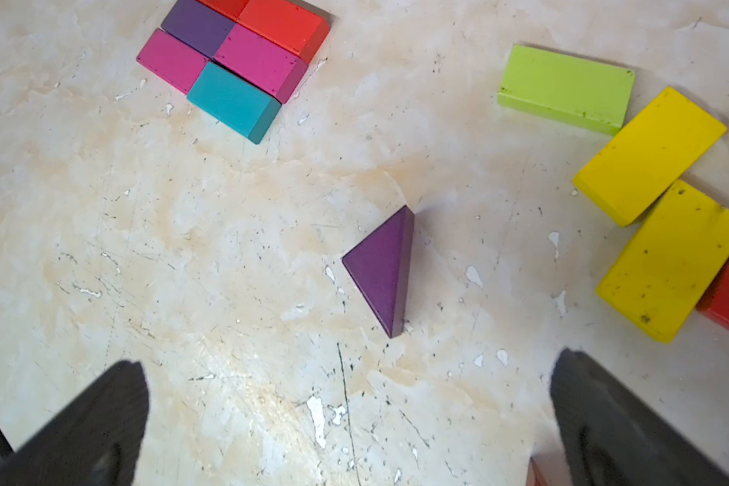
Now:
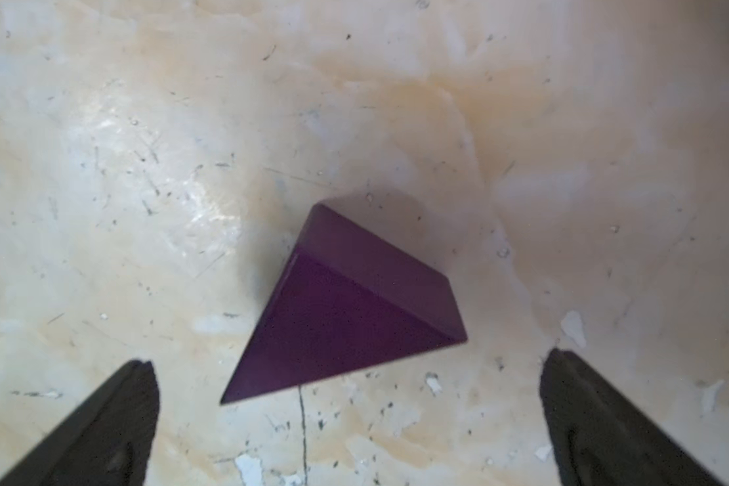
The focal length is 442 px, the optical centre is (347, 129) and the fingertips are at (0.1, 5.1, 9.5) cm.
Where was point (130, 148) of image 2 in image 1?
[252, 229]
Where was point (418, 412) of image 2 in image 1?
[403, 347]
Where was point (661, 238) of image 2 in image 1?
[502, 216]
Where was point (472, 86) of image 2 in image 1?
[396, 166]
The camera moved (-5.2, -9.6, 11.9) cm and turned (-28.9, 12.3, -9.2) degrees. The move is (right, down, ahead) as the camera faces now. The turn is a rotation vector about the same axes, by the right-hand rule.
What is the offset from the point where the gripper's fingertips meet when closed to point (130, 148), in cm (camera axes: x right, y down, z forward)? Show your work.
Same point in image 1: (252, 229)
Lens distortion: small, but non-square pixels can throw off triangulation
Depth ≈ 12.6 cm
Right of the camera = (x - centre x) × depth / focal length = (130 - 347) × 12.6 / 442 = -6.2 cm
Down from the camera = (y - centre y) × depth / focal length = (148 - 129) × 12.6 / 442 = 0.5 cm
Offset = (right, down, depth) - fingertips = (-6.2, 0.5, 12.6) - (0.1, 5.1, 9.5) = (-6.3, -4.6, 3.1) cm
Between the fingers? no
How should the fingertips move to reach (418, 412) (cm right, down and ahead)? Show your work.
Same point in image 1: (403, 347)
Lens distortion: small
Corrected for the turn = (403, 347) rotated by (28.9, -12.3, 9.2) degrees = (290, 107)
Shift in y = 107 - 412 = -305 px
Pixels from centre = 107 - 129 = -22 px
Depth = (focal length × move down - pixels from centre × move ahead) / shift = (442 × (-9.6) - (-22) × 11.9) / (-305) = (-4243.2 - (-261.8)) / (-305) = -3981.4 / (-305) = 13.1 cm
Right of the camera ≈ 2.1 cm
Down from the camera ≈ 7.9 cm
Offset = (right, down, depth) - fingertips = (2.1, 7.9, 13.1) - (0.1, 5.1, 9.5) = (2.0, 2.8, 3.6) cm
Between the fingers? no
